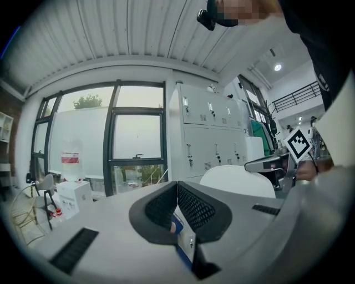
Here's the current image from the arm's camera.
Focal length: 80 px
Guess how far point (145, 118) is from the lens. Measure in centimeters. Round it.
around 137 cm
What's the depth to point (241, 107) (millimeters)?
around 1093 mm
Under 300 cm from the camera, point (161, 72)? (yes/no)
yes
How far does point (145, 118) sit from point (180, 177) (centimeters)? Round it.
around 115 cm
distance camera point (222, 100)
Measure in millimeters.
around 936 mm
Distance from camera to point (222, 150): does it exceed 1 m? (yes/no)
no
